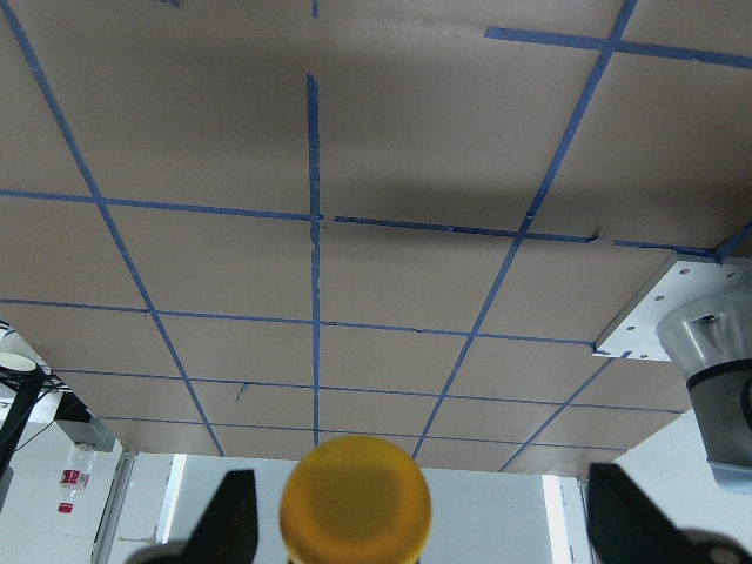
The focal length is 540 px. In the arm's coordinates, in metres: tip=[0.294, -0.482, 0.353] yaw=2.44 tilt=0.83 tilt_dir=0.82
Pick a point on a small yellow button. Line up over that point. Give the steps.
Small yellow button: pixel (356, 498)
Spot straight below the gripper: above the image
Offset right in the image ≈ -0.017 m
Offset up in the image ≈ 0.023 m (as if seen from straight overhead; perspective puts the point's pixel below the landing spot)
Image right, in the arm's axes = (cos(yaw), sin(yaw)) = (cos(2.44), sin(2.44)) = (-0.764, 0.645)
Image up, in the arm's axes = (-sin(yaw), cos(yaw)) = (-0.645, -0.764)
Move = offset right × image right + offset up × image up = -0.017 × (-0.764, 0.645) + 0.023 × (-0.645, -0.764) = (-0.002, -0.029) m
Target = tip + move = (0.294, -0.482) + (-0.002, -0.029) = (0.292, -0.511) m
Distance to move = √((-0.002)² + (-0.029)²) = 0.029 m
Lined up before moving (within 0.02 m)? 0.029 ≥ 0.02, so no
